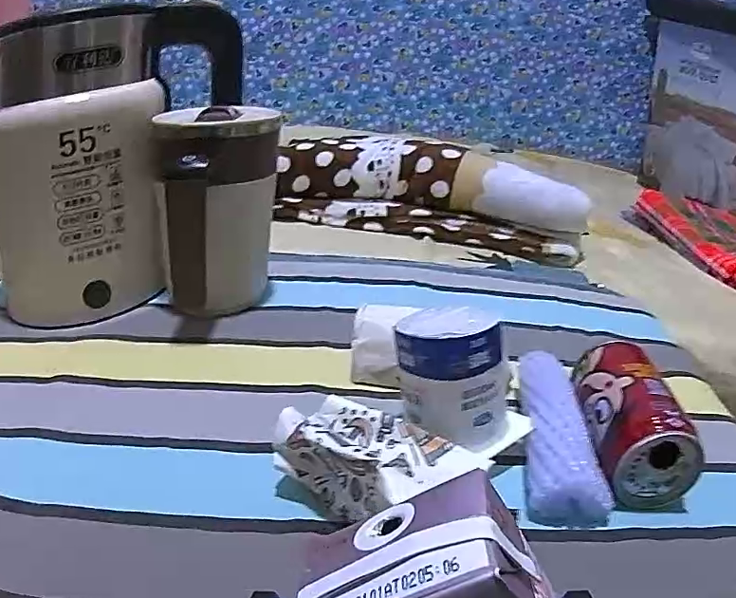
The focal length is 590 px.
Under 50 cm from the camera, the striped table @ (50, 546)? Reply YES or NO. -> YES
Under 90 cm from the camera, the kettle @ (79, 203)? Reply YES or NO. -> YES
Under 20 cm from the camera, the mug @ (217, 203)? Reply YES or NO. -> NO
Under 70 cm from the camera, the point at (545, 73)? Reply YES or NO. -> NO
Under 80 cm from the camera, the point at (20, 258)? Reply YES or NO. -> YES
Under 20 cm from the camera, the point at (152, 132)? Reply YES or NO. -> NO
